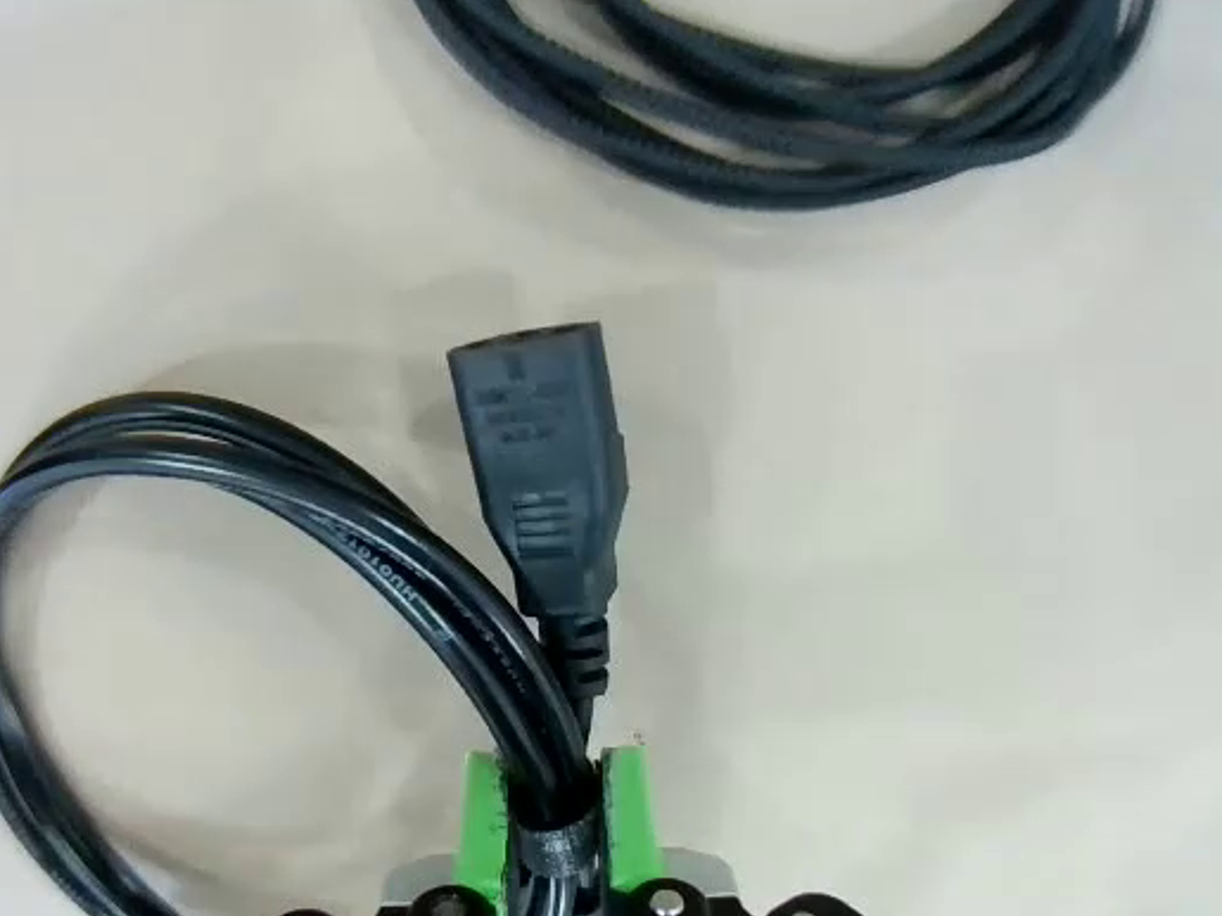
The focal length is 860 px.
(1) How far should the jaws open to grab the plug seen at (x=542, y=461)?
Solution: 0.7 inches
